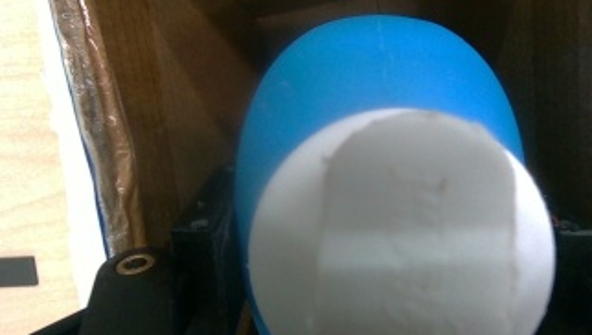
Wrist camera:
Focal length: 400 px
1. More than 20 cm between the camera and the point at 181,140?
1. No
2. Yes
1.
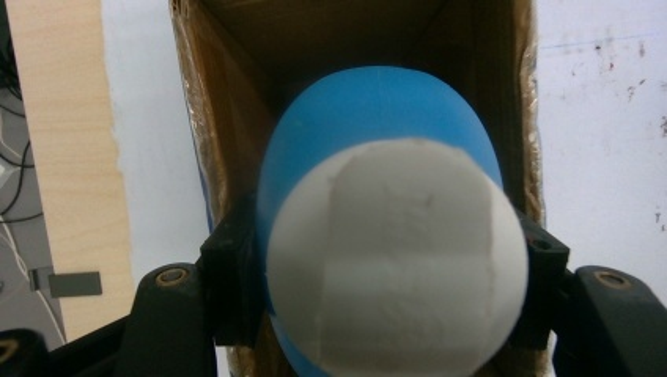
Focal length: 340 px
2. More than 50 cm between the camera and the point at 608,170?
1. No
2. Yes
1.
